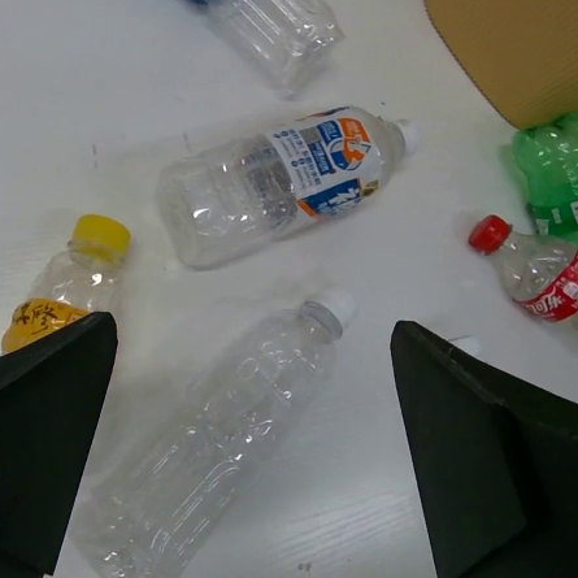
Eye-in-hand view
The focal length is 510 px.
Which side of the gripper jaws is the white-capped bottle @ (243, 194) on in the image, right or left?
(1) left
(2) right
(1) left
Assuming the white-capped bottle @ (243, 194) stays put, should the white cap @ (333, 298) be carried down or up in the picture to reach it?
(1) up
(2) down
(1) up
Camera directions only: what left/right, up/down and forward/back move takes the yellow-capped bottle @ (79, 282) to the white-capped bottle @ (243, 194)?
(1) right 9.1 cm, down 5.1 cm, forward 1.6 cm
(2) left 9.1 cm, down 5.1 cm, forward 1.6 cm
(3) left 9.1 cm, up 5.1 cm, forward 1.6 cm
(4) right 9.1 cm, up 5.1 cm, forward 1.6 cm
(4) right 9.1 cm, up 5.1 cm, forward 1.6 cm
in the photo, which way should the gripper shift sideways to get in line with the white cap @ (333, 298)?
(1) right
(2) left
(1) right
What camera-frame translation would place the green bottle @ (570, 195) exactly where the white cap @ (333, 298) is (left/right, up/down, forward/back)?
(1) left 21.0 cm, up 8.1 cm, back 8.8 cm
(2) right 21.0 cm, up 8.1 cm, back 8.8 cm
(3) right 21.0 cm, down 8.1 cm, back 8.8 cm
(4) left 21.0 cm, down 8.1 cm, back 8.8 cm
(4) left 21.0 cm, down 8.1 cm, back 8.8 cm
